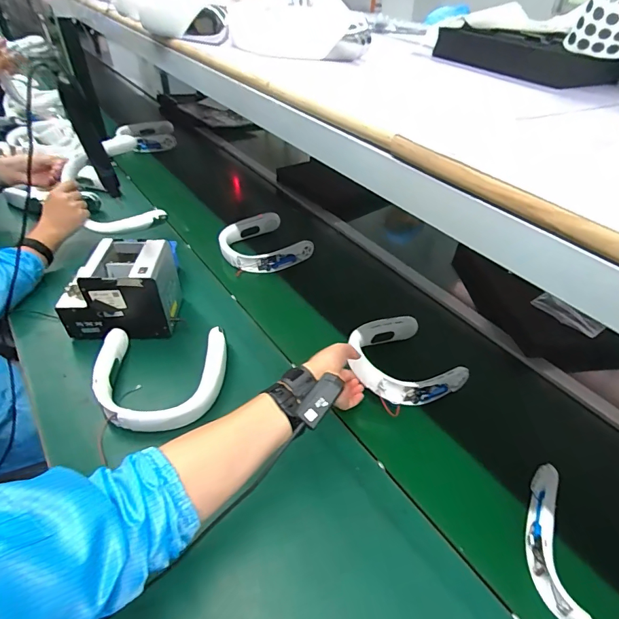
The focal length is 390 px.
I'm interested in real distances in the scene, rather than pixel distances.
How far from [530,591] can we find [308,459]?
0.346m

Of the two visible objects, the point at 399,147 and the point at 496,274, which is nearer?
the point at 399,147

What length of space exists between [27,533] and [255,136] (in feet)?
6.454

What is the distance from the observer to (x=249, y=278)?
1.038 meters

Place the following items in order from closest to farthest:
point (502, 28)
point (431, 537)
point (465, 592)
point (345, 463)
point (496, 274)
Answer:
point (465, 592), point (431, 537), point (345, 463), point (502, 28), point (496, 274)

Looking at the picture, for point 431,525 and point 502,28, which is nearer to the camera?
point 431,525

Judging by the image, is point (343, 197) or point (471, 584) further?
point (343, 197)

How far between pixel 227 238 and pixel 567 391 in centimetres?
87.2

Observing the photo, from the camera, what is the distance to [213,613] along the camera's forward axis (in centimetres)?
45.6

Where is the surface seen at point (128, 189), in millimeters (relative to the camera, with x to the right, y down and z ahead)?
(-564, -377, 1294)

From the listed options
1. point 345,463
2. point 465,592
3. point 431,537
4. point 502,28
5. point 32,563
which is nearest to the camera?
point 32,563

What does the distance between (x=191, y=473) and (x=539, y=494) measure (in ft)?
1.603

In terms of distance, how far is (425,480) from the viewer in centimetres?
57.8

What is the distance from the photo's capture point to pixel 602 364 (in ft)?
2.784

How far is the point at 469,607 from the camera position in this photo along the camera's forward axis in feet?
1.502

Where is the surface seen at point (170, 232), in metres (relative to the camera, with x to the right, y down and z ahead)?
(-0.357, -0.201, 1.057)

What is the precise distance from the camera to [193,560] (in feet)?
1.666

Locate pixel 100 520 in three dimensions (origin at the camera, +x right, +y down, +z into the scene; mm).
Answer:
(-177, 181, 345)

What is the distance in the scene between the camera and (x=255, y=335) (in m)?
0.811

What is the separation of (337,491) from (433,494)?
0.143 m

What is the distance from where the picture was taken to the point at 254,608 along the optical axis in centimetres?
46.2

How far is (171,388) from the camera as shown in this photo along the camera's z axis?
0.719 m

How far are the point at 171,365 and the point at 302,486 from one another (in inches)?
13.59
